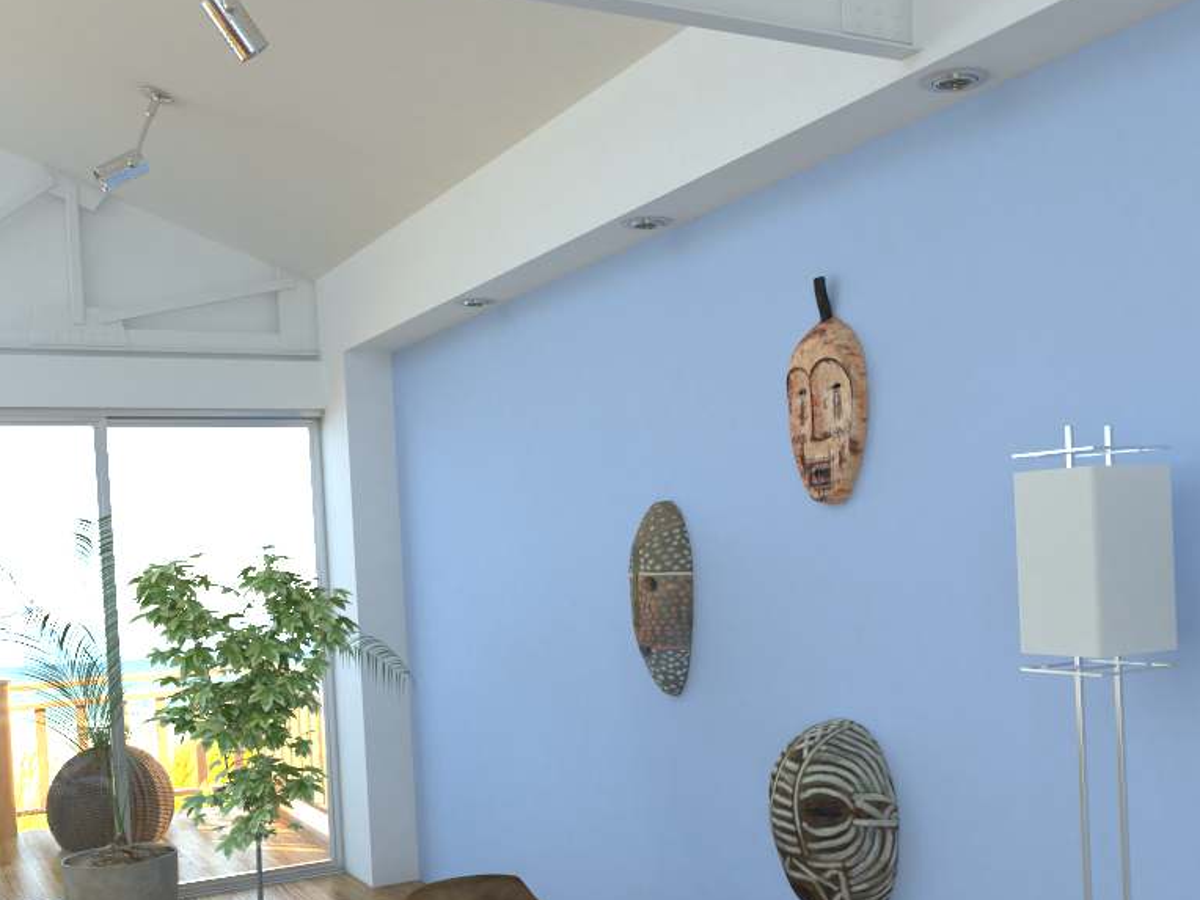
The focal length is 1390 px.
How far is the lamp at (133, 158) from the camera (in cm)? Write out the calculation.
Edges: (166, 92), (105, 190)
Physical size ≈ 36.9 cm
Size in pixels = √((166 - 105)² + (190 - 92)²) = 115 px
Depth = focal length × physical size / size in pixels = 1390 × 36.9 / 115 = 446.0 cm
